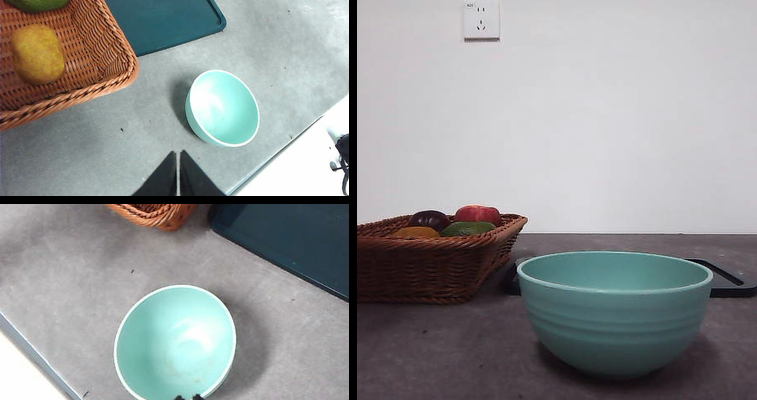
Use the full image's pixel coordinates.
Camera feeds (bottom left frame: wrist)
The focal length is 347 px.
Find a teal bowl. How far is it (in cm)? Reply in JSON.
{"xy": [175, 345], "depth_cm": 38.2}
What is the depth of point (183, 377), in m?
0.364
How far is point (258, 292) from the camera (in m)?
0.378
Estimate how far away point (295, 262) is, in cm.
37.3
